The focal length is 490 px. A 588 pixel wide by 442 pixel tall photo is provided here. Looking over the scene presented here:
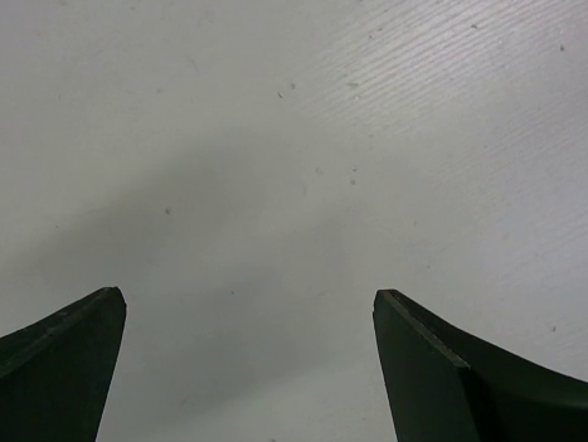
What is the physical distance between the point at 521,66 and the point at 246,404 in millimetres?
236

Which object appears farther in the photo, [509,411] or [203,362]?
[203,362]

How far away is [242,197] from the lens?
0.27 m

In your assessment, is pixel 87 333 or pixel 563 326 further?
pixel 563 326

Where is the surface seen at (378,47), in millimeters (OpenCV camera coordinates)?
(41, -86, 250)

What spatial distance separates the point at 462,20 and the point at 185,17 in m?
0.14

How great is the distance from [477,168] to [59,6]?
0.23 meters

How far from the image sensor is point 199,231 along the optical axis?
269 mm

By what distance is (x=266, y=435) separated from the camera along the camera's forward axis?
0.29m

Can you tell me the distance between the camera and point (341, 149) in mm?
259

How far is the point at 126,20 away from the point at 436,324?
0.22 meters

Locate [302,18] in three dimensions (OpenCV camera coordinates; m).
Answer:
(0.004, -0.100, 0.248)

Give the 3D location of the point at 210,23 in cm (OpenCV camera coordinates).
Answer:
(-4.2, -9.9, 24.9)

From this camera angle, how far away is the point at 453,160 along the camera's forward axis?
0.849ft

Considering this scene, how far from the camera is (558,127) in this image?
10.03 inches

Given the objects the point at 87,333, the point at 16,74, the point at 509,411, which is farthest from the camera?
the point at 16,74

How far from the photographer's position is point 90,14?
0.25 metres

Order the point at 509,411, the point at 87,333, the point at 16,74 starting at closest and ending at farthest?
the point at 509,411 < the point at 87,333 < the point at 16,74

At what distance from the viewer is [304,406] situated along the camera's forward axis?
287 millimetres

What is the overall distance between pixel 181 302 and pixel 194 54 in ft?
0.44

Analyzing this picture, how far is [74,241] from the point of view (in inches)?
10.72

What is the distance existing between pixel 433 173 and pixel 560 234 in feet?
0.25

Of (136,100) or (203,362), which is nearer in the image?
(136,100)
